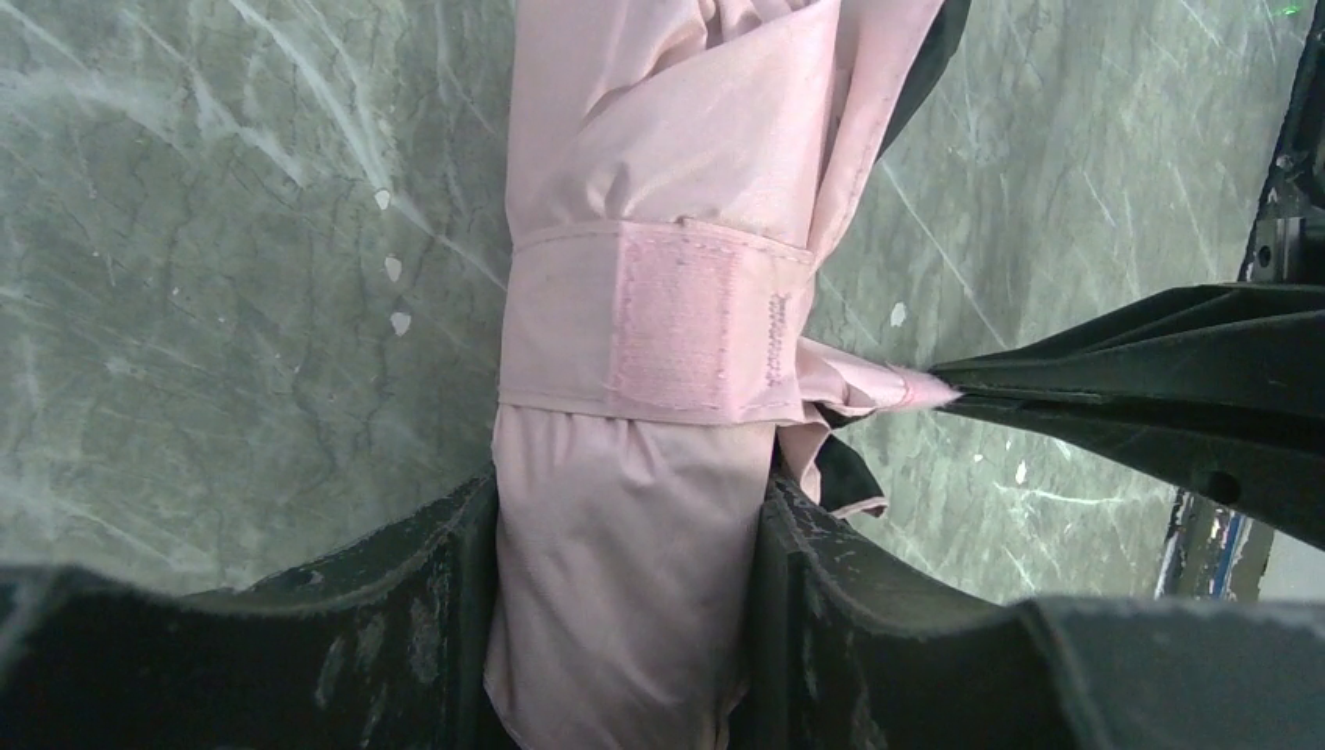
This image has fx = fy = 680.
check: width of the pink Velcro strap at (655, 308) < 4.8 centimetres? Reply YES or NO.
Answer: YES
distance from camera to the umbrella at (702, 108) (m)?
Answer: 0.087 metres
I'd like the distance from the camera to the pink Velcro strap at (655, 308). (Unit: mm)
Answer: 90 millimetres
